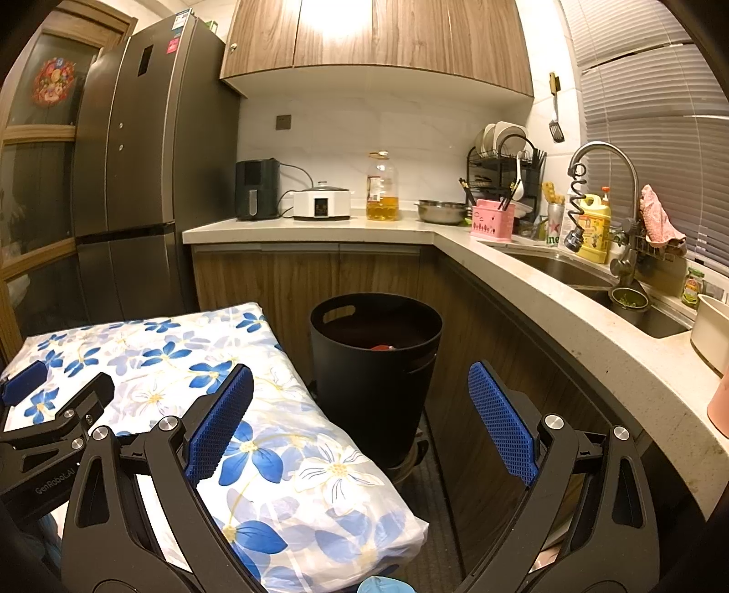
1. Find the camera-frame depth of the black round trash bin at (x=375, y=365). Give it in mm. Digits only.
364
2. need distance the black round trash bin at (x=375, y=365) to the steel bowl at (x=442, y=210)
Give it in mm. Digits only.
1059
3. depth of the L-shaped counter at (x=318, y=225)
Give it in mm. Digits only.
1009
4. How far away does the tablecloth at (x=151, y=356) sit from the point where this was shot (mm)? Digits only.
392
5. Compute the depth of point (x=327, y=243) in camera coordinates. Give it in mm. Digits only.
977
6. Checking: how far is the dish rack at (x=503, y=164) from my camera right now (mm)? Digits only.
1137
